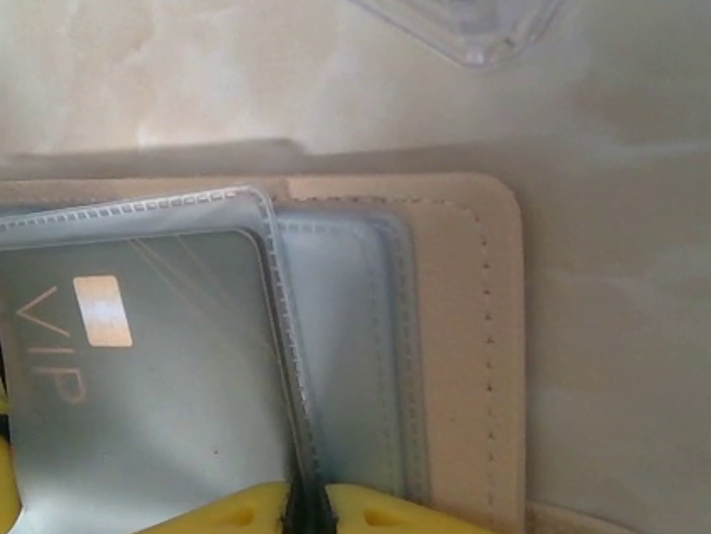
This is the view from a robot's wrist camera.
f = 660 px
Input: How far from the camera would you say the spot at pixel (97, 256) is?
[a] 95 mm
[b] 196 mm
Output: [a]
Input: how far apart the spot at pixel (97, 256) and the spot at pixel (69, 156)
[a] 19 mm
[b] 33 mm
Output: [a]
Input: From this vantage point, how far off is the spot at pixel (225, 464)?
[a] 97 mm
[b] 46 mm
[c] 432 mm
[d] 205 mm
Output: [a]
Input: whether the spot at pixel (138, 462) is farther from the viewer than the spot at pixel (710, 315)
[a] Yes
[b] No
Output: [a]
Input: Looking at this photo, what's the depth of the spot at pixel (17, 509)?
[a] 110 mm
[b] 25 mm
[c] 53 mm
Output: [a]
Input: Kindly provide the distance between the spot at pixel (710, 315) and the spot at pixel (64, 153).
[a] 92 mm
[b] 211 mm
[c] 61 mm
[d] 139 mm
Output: [a]
Input: How far is it from the spot at pixel (17, 509) over to the spot at pixel (138, 462)?
[a] 27 mm
[b] 41 mm
Output: [a]
